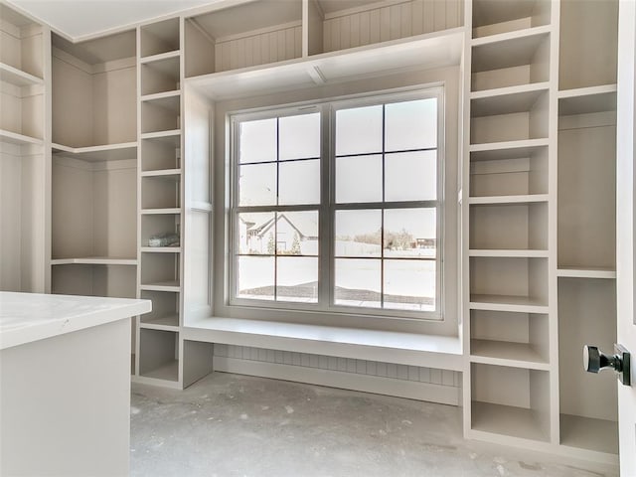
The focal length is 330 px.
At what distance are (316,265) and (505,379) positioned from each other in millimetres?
1546

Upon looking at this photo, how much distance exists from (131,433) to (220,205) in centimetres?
177

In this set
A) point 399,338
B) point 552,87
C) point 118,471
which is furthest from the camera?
point 399,338

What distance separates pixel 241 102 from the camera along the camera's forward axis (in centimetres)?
290

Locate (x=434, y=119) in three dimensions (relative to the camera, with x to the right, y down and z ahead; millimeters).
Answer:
(862, -877, 2471)

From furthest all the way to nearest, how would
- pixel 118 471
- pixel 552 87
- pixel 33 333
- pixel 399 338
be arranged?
pixel 399 338, pixel 552 87, pixel 118 471, pixel 33 333

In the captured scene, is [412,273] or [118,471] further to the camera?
[412,273]

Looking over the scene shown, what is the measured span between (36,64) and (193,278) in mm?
2148

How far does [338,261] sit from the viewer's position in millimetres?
2701

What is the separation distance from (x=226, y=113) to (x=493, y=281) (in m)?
2.53

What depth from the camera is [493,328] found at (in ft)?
7.41

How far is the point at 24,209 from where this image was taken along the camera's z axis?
2.75 meters

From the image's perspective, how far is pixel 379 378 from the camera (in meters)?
2.51

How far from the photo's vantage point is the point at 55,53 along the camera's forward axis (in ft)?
9.73

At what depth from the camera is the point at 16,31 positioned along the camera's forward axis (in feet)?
8.89

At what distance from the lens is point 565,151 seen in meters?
2.07

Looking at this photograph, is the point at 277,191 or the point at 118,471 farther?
the point at 277,191

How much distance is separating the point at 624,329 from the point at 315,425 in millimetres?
1757

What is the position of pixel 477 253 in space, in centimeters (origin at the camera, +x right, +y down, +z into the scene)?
(92, 9, 193)

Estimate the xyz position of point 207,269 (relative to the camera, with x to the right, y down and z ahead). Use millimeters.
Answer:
(-959, 271, 2895)

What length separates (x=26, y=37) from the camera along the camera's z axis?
273cm

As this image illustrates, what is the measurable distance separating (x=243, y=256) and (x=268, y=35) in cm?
188

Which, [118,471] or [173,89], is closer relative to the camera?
[118,471]
